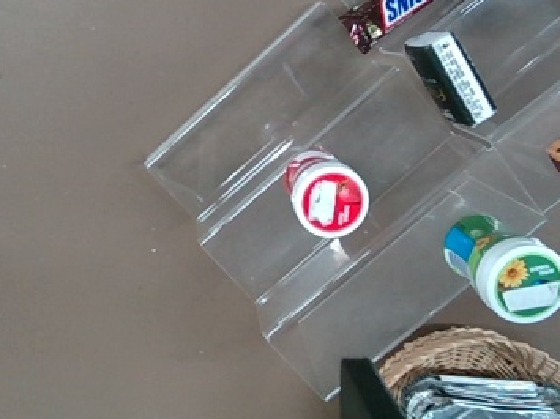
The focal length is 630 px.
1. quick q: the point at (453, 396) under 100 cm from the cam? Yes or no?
Yes
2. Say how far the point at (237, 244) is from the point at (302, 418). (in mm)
212 mm
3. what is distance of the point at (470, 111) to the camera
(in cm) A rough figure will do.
46 cm
